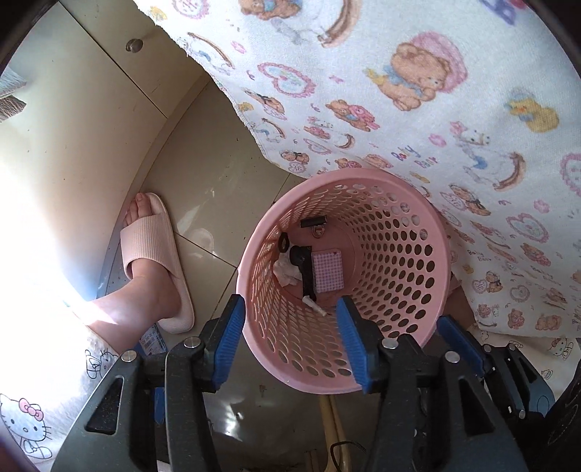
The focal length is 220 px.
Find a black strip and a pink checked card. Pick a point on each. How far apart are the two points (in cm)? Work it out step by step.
Black strip: pixel (312, 222), depth ≈ 39.3 cm
Pink checked card: pixel (328, 271), depth ≈ 39.7 cm
Offset across the image ≈ 9.2 cm
Depth offset = 39.7 − 39.3 = 0.4 cm
Distance = √(offset across the image² + depth offset²) = √(9.2² + 0.4²) = 9.2 cm
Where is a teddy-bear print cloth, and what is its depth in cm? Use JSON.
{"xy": [399, 91], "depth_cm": 6.7}
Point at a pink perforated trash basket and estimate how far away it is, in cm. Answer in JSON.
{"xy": [410, 269], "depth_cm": 27.8}
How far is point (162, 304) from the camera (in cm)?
31.3
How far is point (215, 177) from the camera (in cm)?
38.5
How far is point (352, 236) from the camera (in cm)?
40.9
